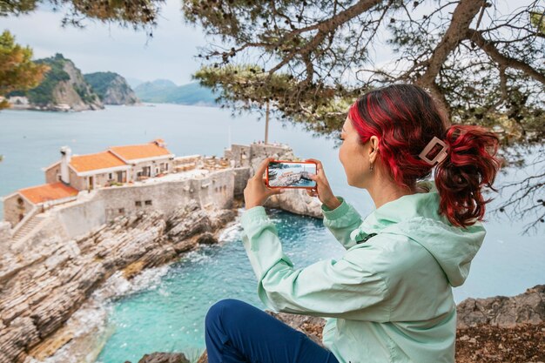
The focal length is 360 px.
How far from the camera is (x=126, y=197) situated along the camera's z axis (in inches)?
635

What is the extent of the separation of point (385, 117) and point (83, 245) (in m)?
15.6

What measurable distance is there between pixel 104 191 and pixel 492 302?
15183 mm

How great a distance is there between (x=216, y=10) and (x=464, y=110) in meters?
3.03

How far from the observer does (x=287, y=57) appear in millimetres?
3699

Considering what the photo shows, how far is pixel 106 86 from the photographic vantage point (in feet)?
233

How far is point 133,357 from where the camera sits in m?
10.8

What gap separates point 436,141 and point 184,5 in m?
4.21

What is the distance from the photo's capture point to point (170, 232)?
17297mm

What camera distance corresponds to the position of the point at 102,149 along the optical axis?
1357 inches

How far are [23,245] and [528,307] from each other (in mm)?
13953

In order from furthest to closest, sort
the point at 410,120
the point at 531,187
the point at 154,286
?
1. the point at 154,286
2. the point at 531,187
3. the point at 410,120

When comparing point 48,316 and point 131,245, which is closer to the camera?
point 48,316

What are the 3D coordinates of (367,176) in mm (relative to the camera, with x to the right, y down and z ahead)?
(291, -16, 1089)

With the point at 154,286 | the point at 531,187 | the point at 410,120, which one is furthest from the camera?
the point at 154,286

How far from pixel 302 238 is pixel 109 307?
11845mm

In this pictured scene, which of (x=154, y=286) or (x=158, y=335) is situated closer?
(x=158, y=335)

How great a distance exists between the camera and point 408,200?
0.96 meters

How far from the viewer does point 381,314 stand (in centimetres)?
87

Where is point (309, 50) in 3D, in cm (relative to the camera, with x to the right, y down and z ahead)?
(38, -135, 368)

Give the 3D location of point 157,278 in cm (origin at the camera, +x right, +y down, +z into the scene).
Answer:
(-492, 416, 1523)

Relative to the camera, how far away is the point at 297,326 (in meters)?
3.36

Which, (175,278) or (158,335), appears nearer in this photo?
(158,335)
